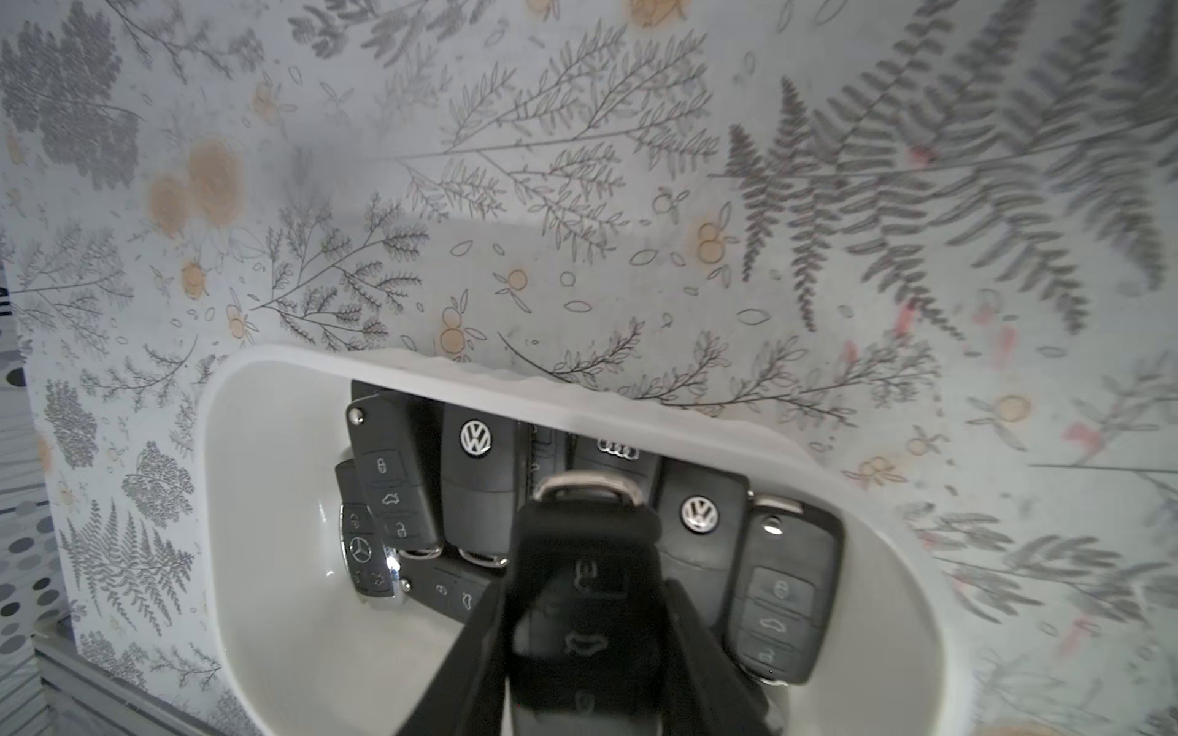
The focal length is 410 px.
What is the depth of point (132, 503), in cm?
29.3
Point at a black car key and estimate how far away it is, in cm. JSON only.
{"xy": [787, 571], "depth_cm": 14.6}
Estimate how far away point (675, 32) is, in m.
0.143
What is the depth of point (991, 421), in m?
0.135
